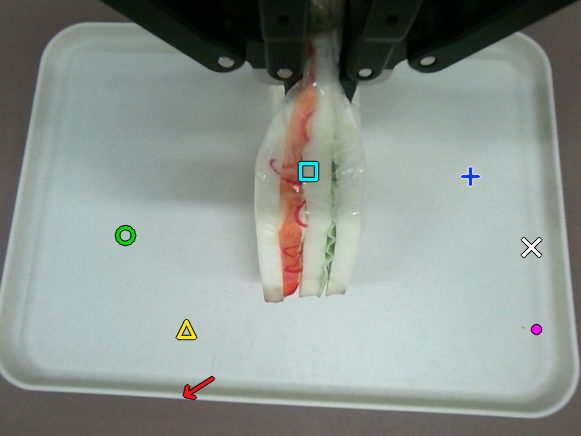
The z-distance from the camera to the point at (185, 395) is 231 mm.
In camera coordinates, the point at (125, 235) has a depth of 251 mm.
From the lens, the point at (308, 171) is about 128 mm away.
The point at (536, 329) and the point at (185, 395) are 237 mm apart.
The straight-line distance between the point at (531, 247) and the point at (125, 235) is 284 mm.
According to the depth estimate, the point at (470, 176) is 251 mm from the camera.
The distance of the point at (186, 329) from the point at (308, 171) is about 165 mm.
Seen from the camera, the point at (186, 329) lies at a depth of 239 mm.
